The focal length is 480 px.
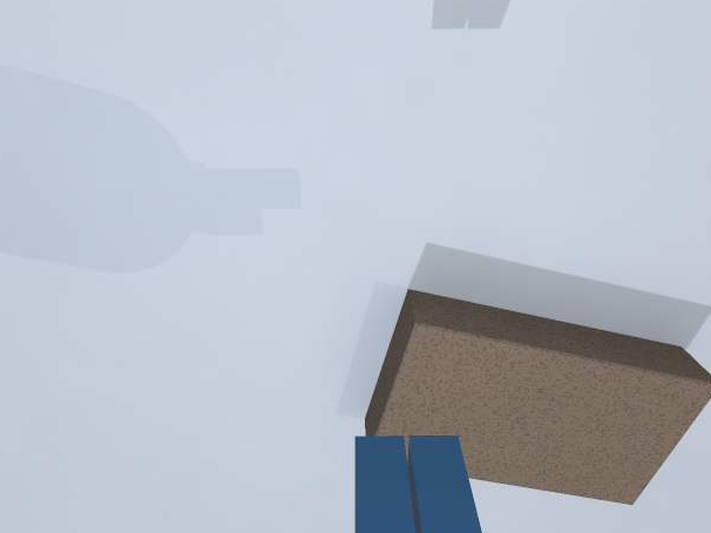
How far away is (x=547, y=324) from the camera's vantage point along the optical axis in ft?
0.675

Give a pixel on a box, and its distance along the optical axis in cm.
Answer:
[537,397], 19.7 cm

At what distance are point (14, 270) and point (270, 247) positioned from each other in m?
0.107

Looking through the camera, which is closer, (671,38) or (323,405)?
(671,38)

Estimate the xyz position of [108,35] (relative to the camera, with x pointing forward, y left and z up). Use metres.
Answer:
(0.161, 0.083, 0.077)

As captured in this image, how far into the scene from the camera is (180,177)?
0.183 m

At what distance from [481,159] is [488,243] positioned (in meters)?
0.036

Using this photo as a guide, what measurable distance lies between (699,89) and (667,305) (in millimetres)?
91

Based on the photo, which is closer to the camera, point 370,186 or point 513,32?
point 513,32

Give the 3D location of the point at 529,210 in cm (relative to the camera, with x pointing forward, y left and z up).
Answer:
(19.0, -6.9, 2.2)

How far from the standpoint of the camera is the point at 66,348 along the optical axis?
0.217 meters

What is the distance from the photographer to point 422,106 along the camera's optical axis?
0.564 feet

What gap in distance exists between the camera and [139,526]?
272 millimetres

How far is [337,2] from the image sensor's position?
15.7 cm

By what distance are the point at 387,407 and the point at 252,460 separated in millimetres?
94

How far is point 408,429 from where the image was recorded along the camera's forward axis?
0.204 meters

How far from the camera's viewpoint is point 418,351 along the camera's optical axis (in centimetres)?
18.6

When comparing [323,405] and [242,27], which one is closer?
[242,27]
